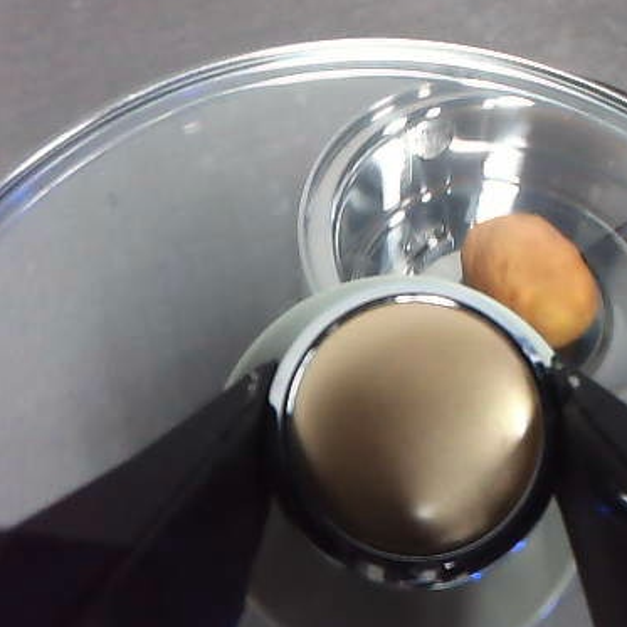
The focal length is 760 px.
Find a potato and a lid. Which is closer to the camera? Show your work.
Potato: at (518, 258), depth ≈ 43.1 cm
Lid: at (94, 300), depth ≈ 52.2 cm
Compare the depths: 43.1 < 52.2
Closer: potato
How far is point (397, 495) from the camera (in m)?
0.104
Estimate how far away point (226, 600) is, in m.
0.099
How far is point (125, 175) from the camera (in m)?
0.568
